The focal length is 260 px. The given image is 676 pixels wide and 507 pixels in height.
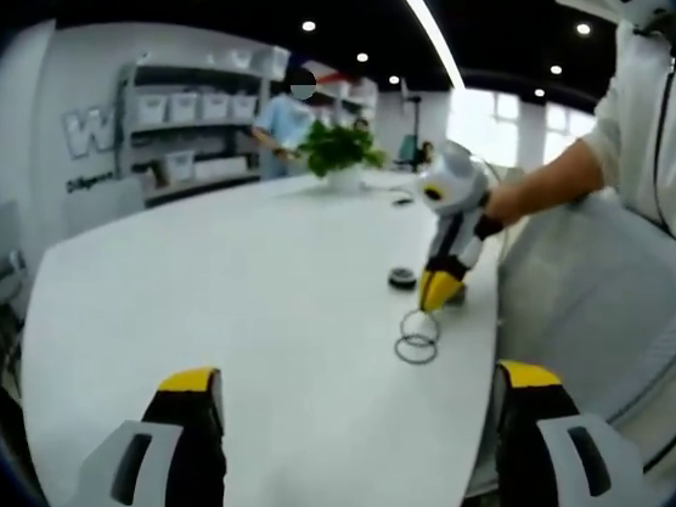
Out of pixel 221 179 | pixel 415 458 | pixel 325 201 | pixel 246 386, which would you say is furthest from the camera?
pixel 221 179

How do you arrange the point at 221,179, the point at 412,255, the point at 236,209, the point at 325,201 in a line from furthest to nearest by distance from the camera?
the point at 221,179, the point at 325,201, the point at 236,209, the point at 412,255

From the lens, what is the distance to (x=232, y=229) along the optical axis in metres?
0.610

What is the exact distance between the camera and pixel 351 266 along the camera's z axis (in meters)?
0.426

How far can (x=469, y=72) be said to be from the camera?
3323mm

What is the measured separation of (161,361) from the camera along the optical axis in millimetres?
210

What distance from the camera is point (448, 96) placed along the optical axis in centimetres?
431.3

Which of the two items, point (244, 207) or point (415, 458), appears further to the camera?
point (244, 207)

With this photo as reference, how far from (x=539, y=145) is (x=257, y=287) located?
5.522m

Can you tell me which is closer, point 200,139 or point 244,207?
point 244,207

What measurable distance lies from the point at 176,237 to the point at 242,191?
61.9cm

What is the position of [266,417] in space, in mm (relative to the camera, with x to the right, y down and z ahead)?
(-59, 131, 172)

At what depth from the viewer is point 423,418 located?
17.0cm

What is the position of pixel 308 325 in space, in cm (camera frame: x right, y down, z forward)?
(-3.5, 8.2, 28.8)

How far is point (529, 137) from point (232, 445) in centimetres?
565.5

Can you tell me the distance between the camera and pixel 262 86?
222.4 cm

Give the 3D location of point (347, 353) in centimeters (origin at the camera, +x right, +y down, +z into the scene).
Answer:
(0.8, 10.0, 24.7)

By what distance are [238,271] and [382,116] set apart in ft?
18.012

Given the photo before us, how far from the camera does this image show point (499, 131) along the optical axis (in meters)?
3.953

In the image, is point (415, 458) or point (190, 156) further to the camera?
point (190, 156)

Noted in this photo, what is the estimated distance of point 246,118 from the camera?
220.9 centimetres

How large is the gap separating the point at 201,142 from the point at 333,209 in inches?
99.00

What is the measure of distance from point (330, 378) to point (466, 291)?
8.67 inches
